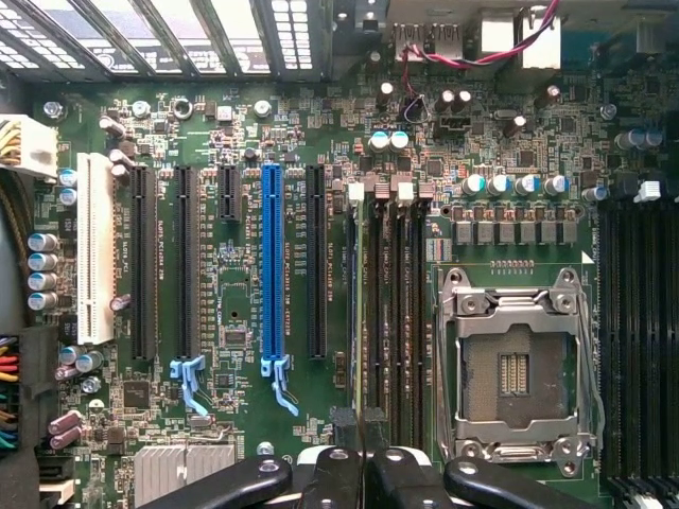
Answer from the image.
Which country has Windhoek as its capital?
Windhoek is the capital of Namibia.

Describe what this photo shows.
The photo looks down into an open computer case at a green circuit board crowded with slots, capacitors and connectors. There are long expansion slots on the left, memory slots in the middle and on the right, and a metal-framed processor socket between the memory slots. The dark jaws of a gripper reach in from the bottom edge.

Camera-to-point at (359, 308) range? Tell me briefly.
19.6 cm from the camera.

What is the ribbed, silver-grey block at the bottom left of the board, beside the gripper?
A metal heatsink

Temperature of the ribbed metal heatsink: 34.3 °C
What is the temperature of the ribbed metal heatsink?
The ribbed metal heatsink is at 34.3 °C.

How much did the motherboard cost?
I can't tell what the motherboard cost from the photo.

